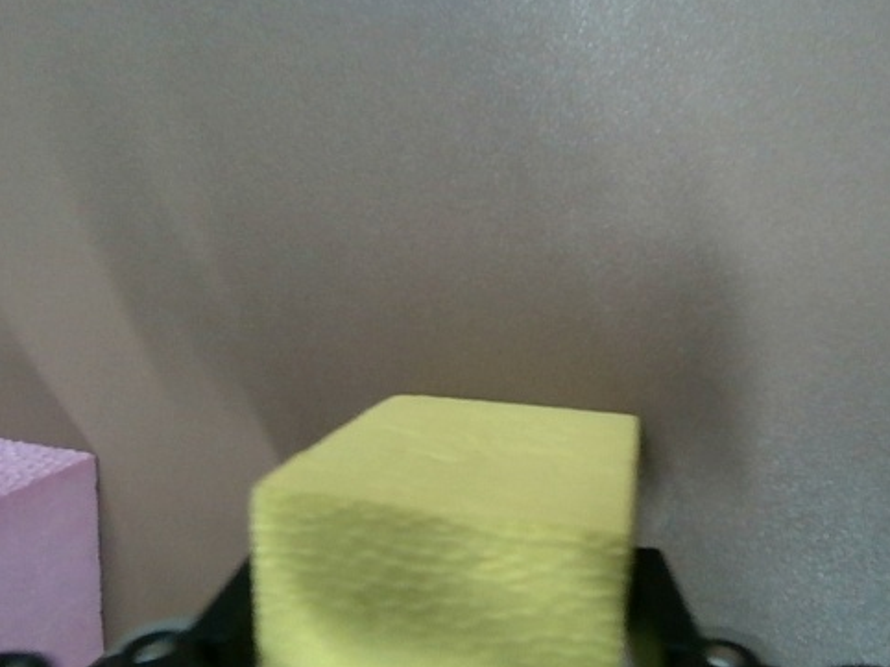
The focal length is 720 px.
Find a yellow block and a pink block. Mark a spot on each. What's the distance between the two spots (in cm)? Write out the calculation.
Yellow block: at (444, 547), depth ~ 10.5 cm
Pink block: at (4, 549), depth ~ 16.9 cm
Difference across the image ~ 11.2 cm
Depth difference = 16.9 - 10.5 = 6.4 cm
Total distance = sqrt(difference across the image**2 + depth difference**2) = sqrt(11.2**2 + 6.4**2) = 12.9 cm
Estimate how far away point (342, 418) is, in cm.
17.7
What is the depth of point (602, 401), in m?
0.16
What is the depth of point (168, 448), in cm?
18.9
